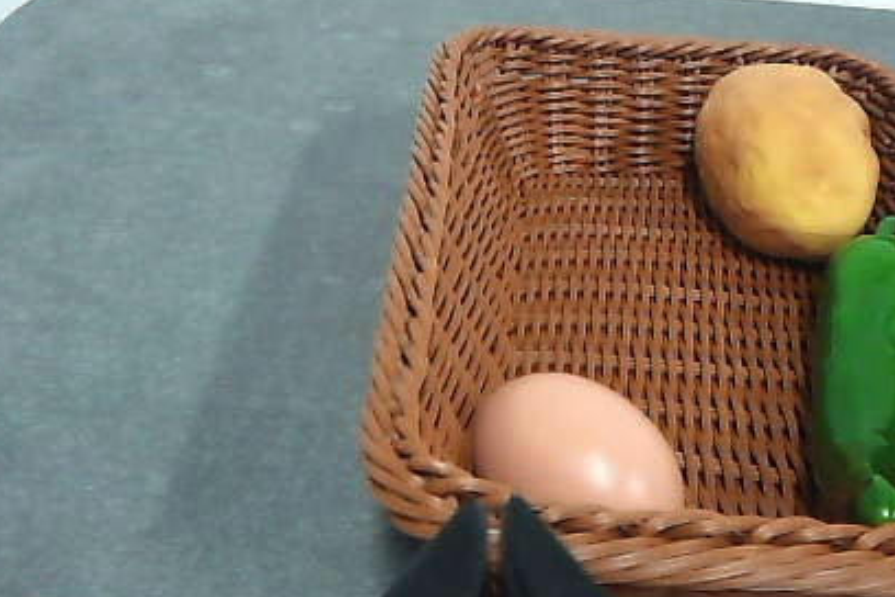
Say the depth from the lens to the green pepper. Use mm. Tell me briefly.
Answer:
The scene depth at the green pepper is 287 millimeters.
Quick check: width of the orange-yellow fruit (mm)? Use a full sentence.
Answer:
To grasp the orange-yellow fruit, the gripper must open about 67 millimeters.
